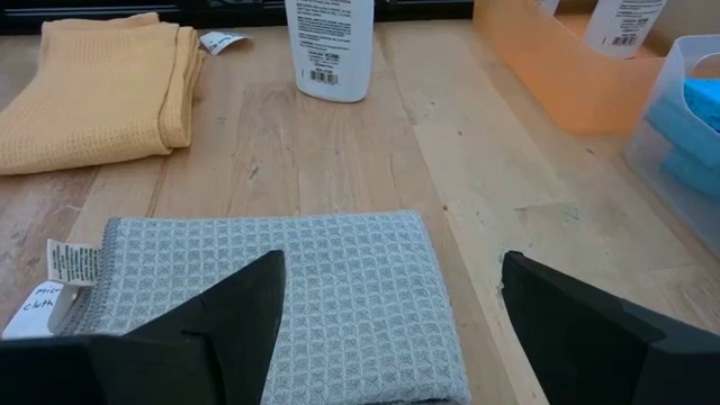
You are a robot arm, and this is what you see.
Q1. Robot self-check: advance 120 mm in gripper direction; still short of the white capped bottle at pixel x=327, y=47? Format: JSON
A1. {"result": true}

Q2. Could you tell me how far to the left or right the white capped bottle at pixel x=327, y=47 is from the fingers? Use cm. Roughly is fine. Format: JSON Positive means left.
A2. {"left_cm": 4}

